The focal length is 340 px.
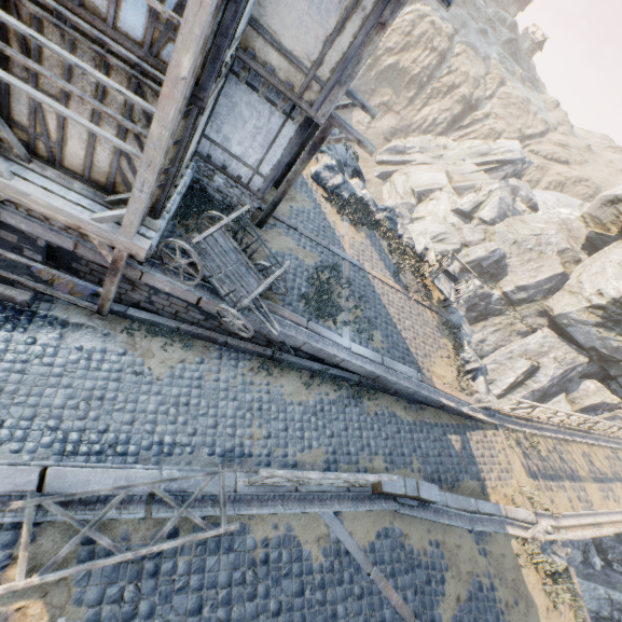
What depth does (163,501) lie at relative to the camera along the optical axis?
5963 millimetres

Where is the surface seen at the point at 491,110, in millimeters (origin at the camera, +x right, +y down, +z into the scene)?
(27098, -30145, 52731)

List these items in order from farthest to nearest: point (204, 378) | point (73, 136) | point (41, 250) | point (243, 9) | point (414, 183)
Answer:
point (414, 183)
point (204, 378)
point (41, 250)
point (73, 136)
point (243, 9)

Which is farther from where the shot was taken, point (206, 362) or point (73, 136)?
point (206, 362)

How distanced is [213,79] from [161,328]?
6500 millimetres

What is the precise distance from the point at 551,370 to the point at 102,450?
30627 millimetres

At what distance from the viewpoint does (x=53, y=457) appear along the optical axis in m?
7.30

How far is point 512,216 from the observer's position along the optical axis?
3636 cm

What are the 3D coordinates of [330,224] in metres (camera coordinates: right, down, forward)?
(0.78, -3.46, 13.95)

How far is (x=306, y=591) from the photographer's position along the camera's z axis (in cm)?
658

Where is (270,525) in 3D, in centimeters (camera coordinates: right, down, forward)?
(-82, 428, 681)

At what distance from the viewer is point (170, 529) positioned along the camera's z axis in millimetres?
5839

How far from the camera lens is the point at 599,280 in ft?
90.7

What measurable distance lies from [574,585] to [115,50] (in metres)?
18.3

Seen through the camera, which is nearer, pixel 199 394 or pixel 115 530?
pixel 115 530

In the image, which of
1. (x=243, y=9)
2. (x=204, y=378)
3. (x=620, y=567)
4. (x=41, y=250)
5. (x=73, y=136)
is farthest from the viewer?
(x=620, y=567)

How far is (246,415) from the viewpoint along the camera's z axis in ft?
31.3

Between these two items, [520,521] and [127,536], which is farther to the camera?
[520,521]

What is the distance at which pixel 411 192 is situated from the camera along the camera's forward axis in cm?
3968

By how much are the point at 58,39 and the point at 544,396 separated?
33434 mm

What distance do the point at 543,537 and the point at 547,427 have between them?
5.81 meters

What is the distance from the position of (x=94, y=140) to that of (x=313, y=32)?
4.73m

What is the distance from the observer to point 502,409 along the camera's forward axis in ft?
44.3
